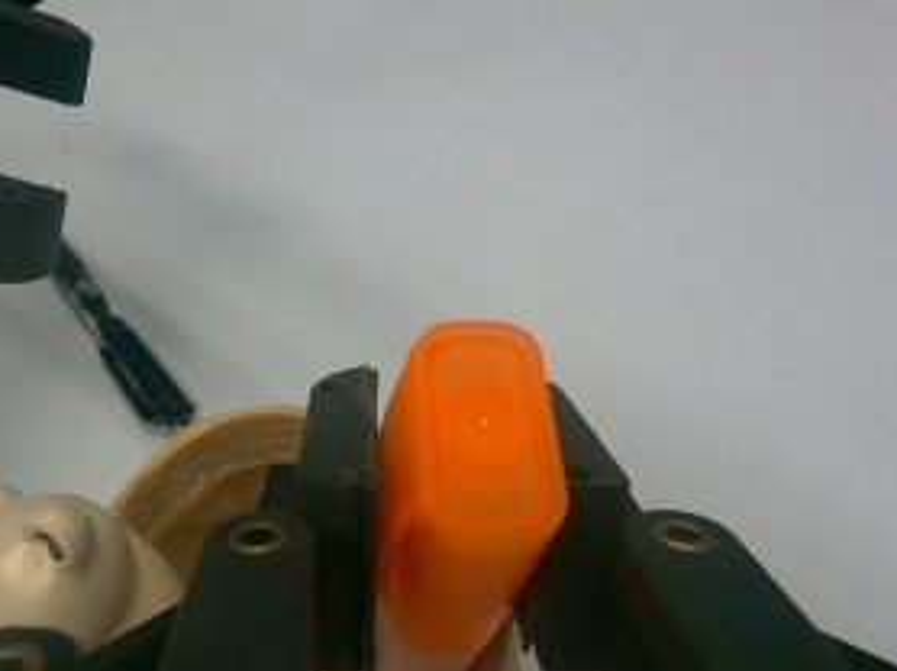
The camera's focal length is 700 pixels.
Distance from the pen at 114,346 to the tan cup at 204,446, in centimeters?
approx 13.5 cm
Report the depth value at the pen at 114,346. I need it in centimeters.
About 24.6 cm.
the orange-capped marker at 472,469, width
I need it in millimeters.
I'd say 19 mm.
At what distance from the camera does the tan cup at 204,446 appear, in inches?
5.0 in.
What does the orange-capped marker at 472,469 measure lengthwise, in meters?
Roughly 0.043 m at its longest.
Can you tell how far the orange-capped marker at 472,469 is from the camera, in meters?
The camera is 0.073 m from the orange-capped marker at 472,469.
